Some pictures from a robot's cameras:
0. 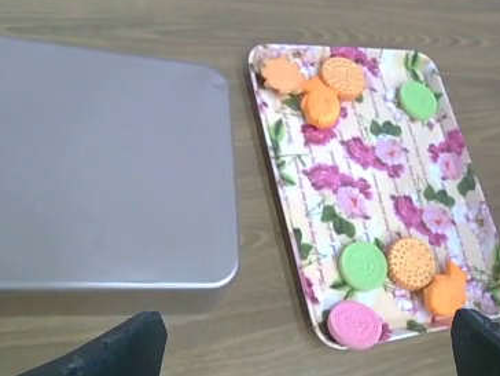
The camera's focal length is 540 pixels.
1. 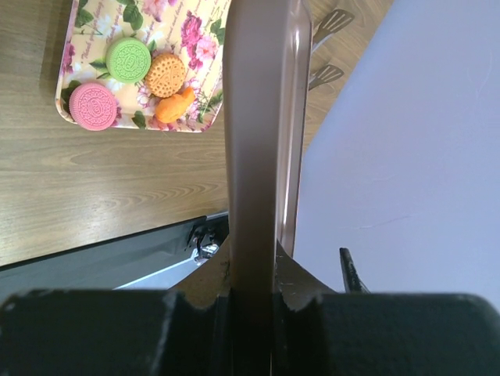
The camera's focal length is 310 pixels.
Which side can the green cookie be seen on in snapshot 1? left
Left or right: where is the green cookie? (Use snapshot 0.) right
